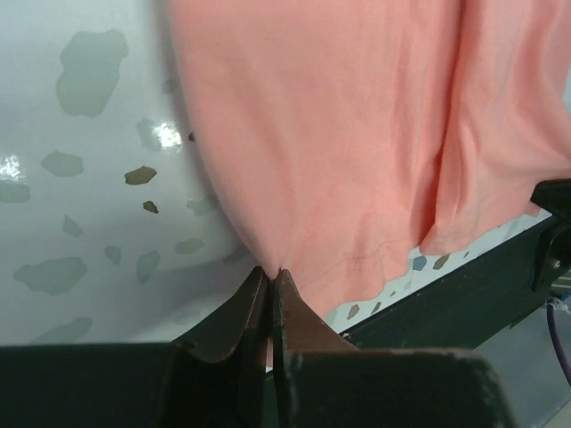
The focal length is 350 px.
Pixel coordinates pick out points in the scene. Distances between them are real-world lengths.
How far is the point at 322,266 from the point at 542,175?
156 millimetres

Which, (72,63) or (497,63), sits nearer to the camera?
(72,63)

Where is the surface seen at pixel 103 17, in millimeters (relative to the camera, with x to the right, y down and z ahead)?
(-53, -57, 98)

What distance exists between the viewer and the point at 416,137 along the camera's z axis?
172 millimetres

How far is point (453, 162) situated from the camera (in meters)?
0.19

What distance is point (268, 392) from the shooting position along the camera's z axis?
1.94 inches

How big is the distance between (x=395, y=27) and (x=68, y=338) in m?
0.18

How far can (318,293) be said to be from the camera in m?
0.18

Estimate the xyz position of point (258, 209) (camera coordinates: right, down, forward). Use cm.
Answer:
(-1.3, -0.3, 13.9)

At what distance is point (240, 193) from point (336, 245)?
0.06 metres

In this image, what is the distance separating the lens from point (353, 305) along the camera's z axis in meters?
0.21

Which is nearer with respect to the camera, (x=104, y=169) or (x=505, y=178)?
(x=104, y=169)

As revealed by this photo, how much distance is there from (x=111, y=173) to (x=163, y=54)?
0.138 feet

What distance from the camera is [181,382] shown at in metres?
0.04

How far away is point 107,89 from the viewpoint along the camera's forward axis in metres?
0.10

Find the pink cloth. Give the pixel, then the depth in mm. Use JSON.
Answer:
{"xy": [321, 152], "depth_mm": 152}

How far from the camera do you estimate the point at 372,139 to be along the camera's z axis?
164 mm

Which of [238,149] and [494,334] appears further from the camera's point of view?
[494,334]
